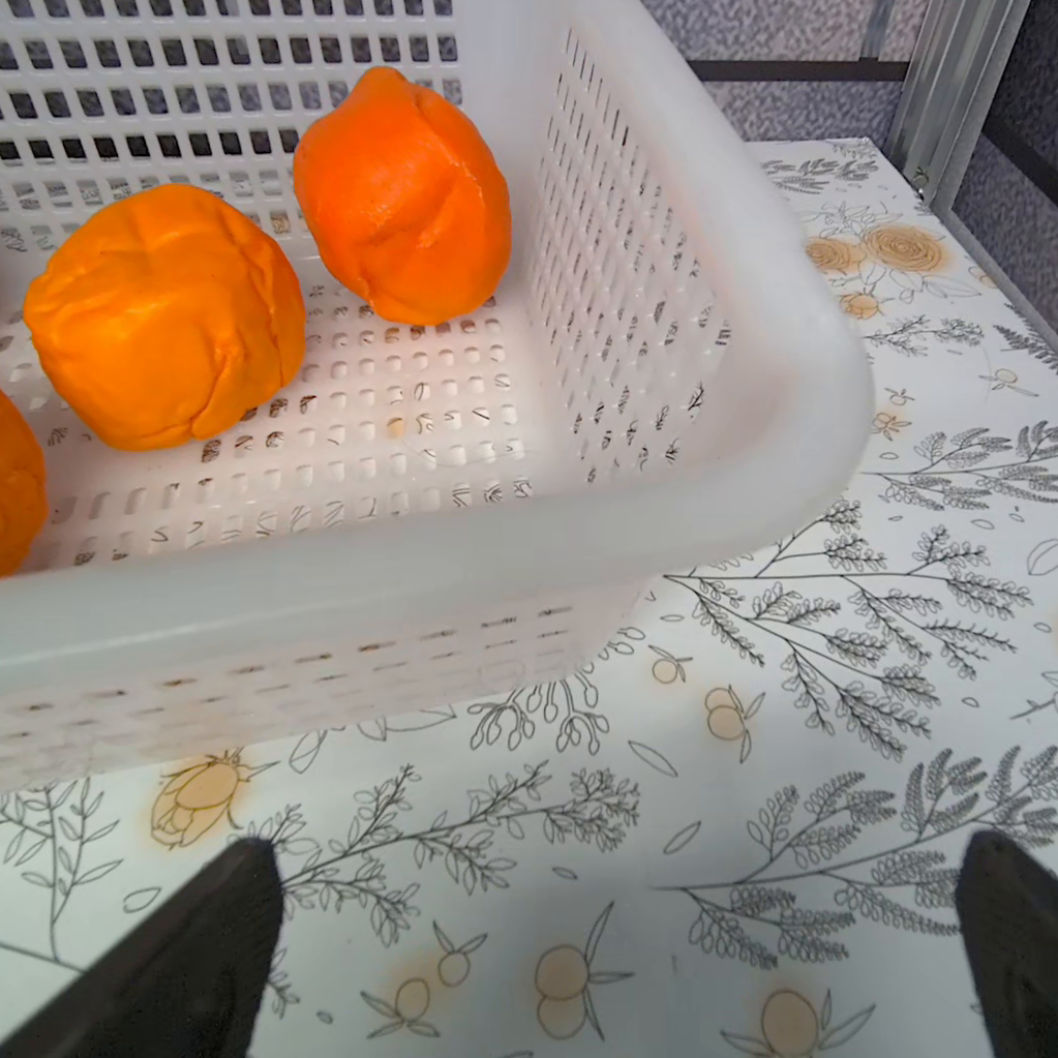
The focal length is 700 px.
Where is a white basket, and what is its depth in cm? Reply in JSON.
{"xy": [632, 418], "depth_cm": 17.4}
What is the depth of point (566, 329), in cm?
23.2
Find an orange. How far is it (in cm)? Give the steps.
Location: (404, 199)
Opposite edges: (334, 275), (479, 136)
Size in the image = √((479 - 334)² + (275 - 136)²) = 201 px
Physical size ≈ 6.5 cm
Distance = focal length · physical size / size in the image = 700 · 6.5 / 201 = 22.6 cm
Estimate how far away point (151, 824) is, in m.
0.159
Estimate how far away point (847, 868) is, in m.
0.161
